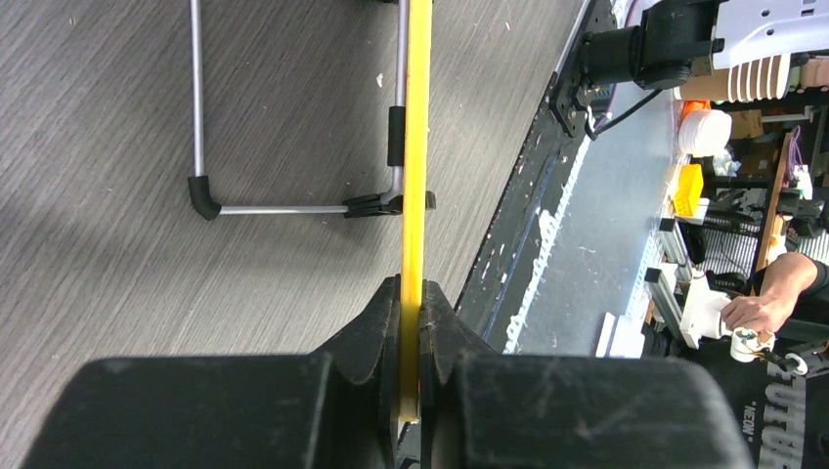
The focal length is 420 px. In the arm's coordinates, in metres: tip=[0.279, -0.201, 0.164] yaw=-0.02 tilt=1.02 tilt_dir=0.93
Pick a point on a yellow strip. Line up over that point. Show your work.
Yellow strip: at (415, 209)
Where the gripper would land: (239, 245)
Error right in the picture ≈ -0.021 m (measured in the arm's xy plane; from this camera angle, the point appears right of the landing spot)
Error up in the picture ≈ 0.029 m
Picture right, in the arm's axes = (cos(yaw), sin(yaw)) = (cos(-0.02), sin(-0.02)) = (1.000, -0.020)
Picture up, in the arm's axes = (-sin(yaw), cos(yaw)) = (0.020, 1.000)
Move = error right × picture right + error up × picture up = -0.021 × (1.000, -0.020) + 0.029 × (0.020, 1.000) = (-0.020, 0.029) m
New position = tip + move = (0.279, -0.201) + (-0.020, 0.029) = (0.259, -0.172) m
Length of the move = √((-0.020)² + 0.029²) = 0.035 m
Lined up to begin with (within 0.02 m)? 0.035 ≥ 0.02, so no
